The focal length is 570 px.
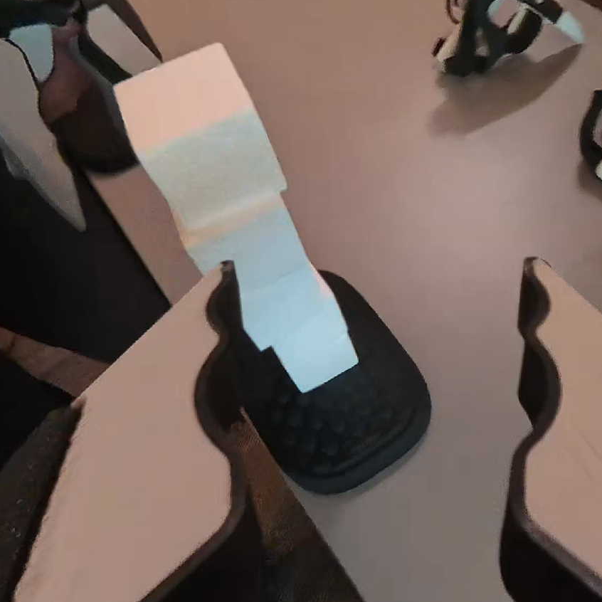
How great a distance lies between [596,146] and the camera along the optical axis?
0.48m

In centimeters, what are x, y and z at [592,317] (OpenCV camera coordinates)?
(5.7, 0.3, 10.4)

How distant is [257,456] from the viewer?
4.156ft

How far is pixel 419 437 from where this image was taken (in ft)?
1.33

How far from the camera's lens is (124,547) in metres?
0.07

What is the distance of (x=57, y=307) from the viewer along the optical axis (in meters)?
0.41

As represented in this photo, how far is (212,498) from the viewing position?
76 millimetres

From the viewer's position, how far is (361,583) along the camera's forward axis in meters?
0.37

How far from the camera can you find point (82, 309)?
42.9 cm

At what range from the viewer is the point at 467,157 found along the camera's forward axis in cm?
54.6
